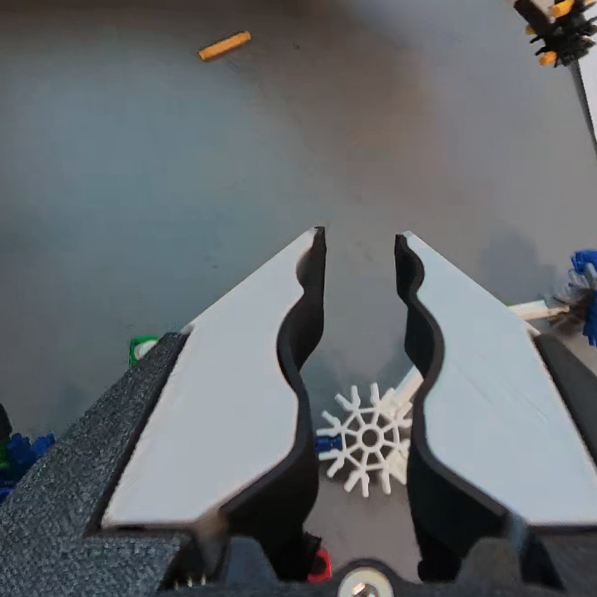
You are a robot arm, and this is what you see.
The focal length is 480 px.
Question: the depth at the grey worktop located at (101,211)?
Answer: 212 mm or so.

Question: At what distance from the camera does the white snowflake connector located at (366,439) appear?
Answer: It's about 176 mm away.

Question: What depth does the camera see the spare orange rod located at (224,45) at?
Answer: I'd say 230 mm.

